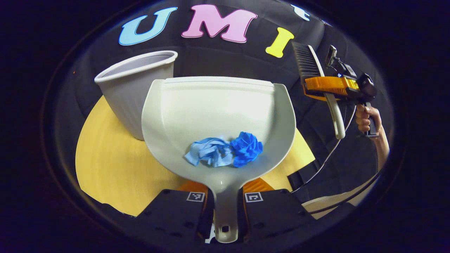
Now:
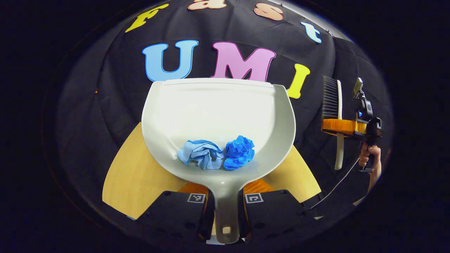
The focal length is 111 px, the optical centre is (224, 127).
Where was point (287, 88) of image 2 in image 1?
[268, 47]
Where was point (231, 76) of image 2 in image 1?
[206, 32]
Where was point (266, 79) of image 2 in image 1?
[245, 35]
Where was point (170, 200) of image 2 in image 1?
on the gripper
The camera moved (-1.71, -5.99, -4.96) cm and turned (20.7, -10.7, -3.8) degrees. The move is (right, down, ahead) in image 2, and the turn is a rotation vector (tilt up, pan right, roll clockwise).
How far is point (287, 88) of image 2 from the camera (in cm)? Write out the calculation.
Match in image 1: (268, 47)
Lens distortion: too large to triangulate
Estimated depth ≈ 73.4 cm
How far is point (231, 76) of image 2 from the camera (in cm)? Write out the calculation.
Match in image 1: (206, 32)
Lens distortion: too large to triangulate
Estimated depth ≈ 67.3 cm
